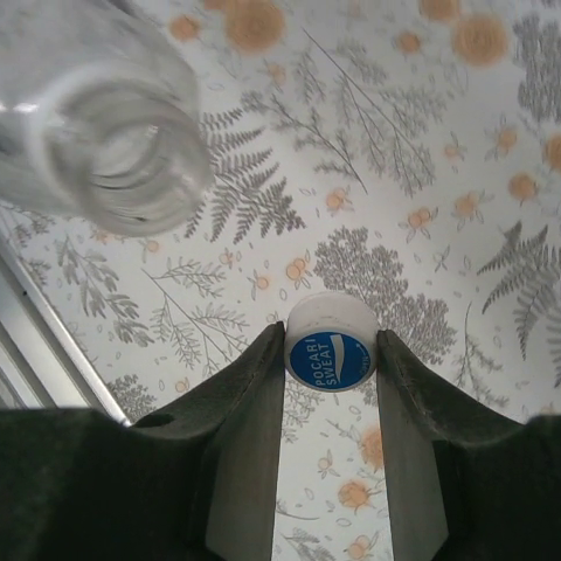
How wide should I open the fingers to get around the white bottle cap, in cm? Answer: 2.7 cm
